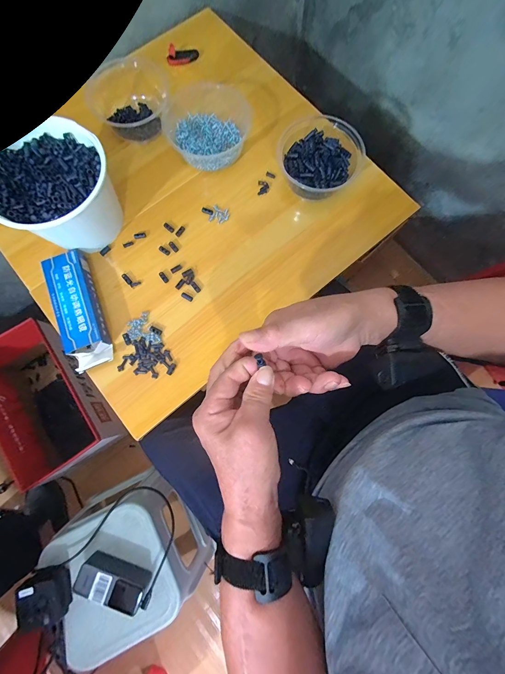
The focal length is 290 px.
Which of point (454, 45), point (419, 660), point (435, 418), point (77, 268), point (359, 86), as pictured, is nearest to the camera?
point (419, 660)

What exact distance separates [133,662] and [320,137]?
4.367ft

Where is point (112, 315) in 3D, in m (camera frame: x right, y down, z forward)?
(-0.219, -0.034, 0.455)

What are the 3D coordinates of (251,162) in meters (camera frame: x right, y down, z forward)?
(-0.002, -0.301, 0.501)

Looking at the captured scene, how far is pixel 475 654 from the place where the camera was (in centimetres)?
15.4

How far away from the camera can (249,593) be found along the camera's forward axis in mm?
226

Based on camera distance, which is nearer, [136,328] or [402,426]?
[402,426]

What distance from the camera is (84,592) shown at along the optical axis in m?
0.562

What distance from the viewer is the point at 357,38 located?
26.31 inches

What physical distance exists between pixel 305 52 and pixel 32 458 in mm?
1287

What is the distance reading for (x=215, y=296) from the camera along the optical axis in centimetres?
46.2

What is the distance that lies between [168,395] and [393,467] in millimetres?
310

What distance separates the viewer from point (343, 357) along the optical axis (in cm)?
29.3

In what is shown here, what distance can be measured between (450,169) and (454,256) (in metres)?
0.258

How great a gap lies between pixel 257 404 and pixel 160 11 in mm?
754

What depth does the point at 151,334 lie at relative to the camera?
44.9 centimetres

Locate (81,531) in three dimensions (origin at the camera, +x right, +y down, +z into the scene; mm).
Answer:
(-376, 425, 637)

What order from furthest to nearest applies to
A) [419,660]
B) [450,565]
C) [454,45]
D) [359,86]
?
[359,86]
[454,45]
[450,565]
[419,660]

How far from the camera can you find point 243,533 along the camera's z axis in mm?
230

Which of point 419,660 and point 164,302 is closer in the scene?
point 419,660

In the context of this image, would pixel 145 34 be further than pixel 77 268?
Yes

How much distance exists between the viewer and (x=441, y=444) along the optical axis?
0.877 feet

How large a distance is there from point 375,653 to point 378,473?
0.388 feet
